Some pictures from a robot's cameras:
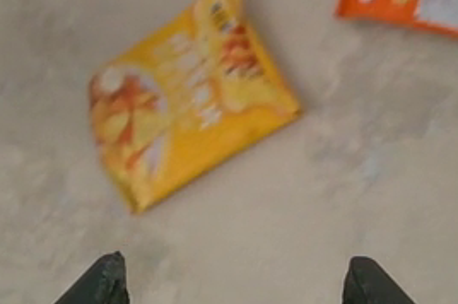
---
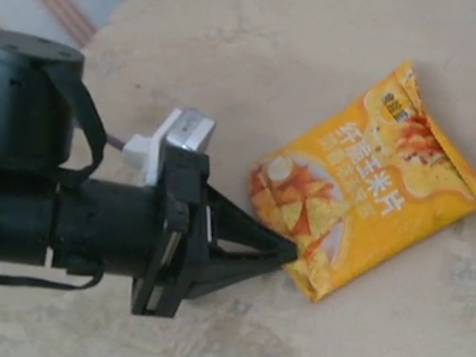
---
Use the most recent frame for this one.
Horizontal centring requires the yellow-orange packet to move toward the left.
